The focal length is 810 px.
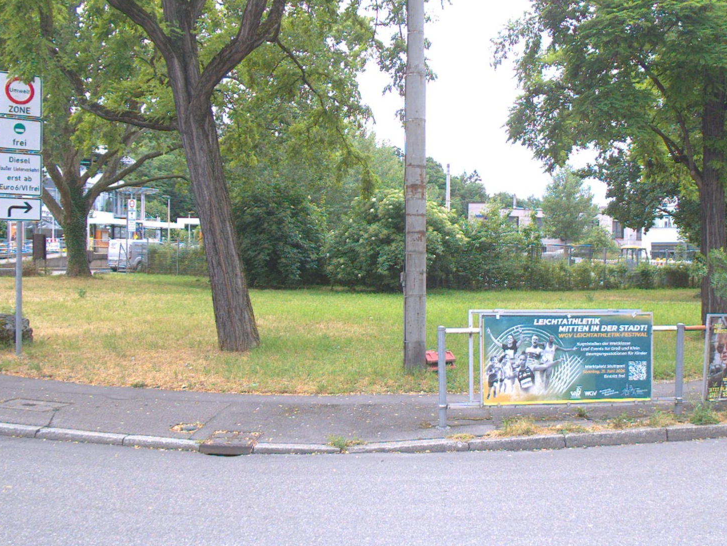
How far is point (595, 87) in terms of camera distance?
44.9ft

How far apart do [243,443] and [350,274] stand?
72.3ft

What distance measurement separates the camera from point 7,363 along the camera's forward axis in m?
11.5

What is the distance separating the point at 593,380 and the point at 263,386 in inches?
164

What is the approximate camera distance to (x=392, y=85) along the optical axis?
49.2ft

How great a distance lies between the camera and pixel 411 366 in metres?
10.4

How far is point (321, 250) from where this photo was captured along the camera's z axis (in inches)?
1305

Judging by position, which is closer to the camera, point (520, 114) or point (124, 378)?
point (124, 378)

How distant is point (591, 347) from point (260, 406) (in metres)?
3.81

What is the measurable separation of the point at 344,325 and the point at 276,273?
1592 centimetres

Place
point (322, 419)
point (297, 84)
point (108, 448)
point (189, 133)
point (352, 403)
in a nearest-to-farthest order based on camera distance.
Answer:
1. point (108, 448)
2. point (322, 419)
3. point (352, 403)
4. point (189, 133)
5. point (297, 84)

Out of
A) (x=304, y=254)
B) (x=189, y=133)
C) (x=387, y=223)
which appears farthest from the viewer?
(x=304, y=254)

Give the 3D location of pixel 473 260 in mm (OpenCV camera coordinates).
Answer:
(4428, -473, 32387)

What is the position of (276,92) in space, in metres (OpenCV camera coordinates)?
(-1.74, -3.45, 16.37)

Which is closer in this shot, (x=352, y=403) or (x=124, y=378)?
(x=352, y=403)

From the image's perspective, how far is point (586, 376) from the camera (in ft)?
27.1

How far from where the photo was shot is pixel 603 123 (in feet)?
43.6

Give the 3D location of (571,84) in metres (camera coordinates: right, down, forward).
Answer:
(3.76, -3.26, 14.44)

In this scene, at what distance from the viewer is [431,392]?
392 inches

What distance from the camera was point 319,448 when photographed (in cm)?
775

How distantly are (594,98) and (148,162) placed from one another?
72.3ft

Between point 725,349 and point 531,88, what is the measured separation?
776cm

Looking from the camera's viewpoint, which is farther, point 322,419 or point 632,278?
point 632,278
